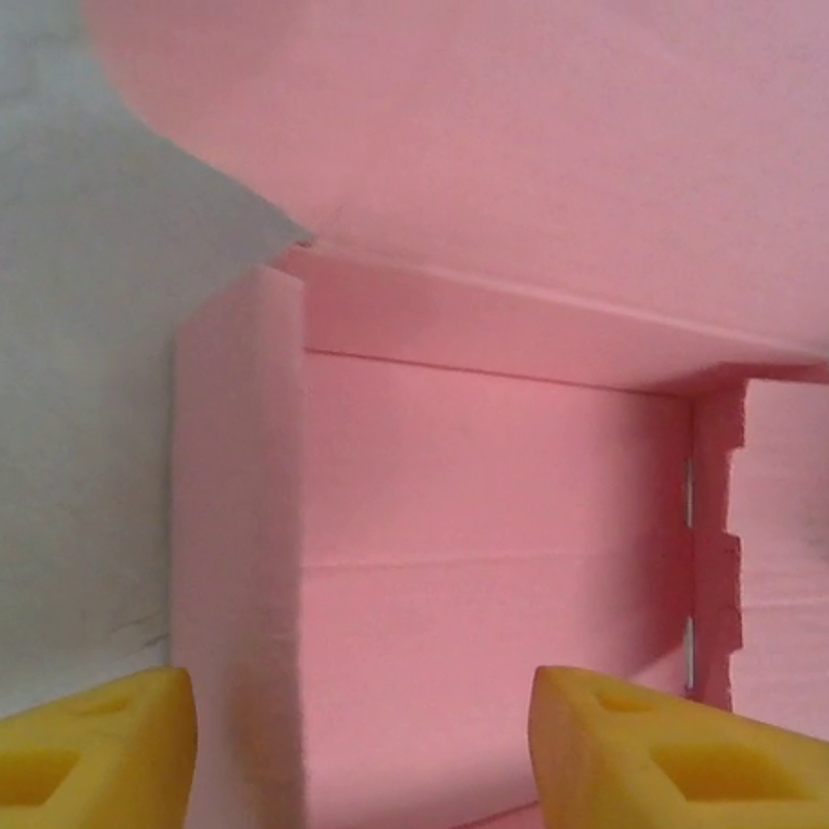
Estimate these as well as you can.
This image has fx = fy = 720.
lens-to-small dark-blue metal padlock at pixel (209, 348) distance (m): Small dark-blue metal padlock not found.
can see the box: Yes.
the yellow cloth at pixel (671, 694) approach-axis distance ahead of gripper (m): Yellow cloth not visible.
